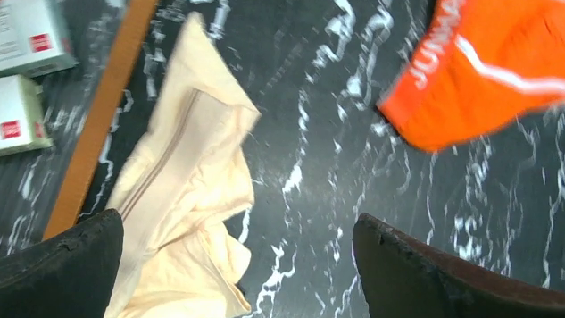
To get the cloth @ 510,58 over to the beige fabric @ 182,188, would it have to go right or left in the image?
left
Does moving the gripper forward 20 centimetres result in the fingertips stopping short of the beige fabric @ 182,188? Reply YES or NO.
NO
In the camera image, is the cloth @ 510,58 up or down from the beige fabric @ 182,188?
up
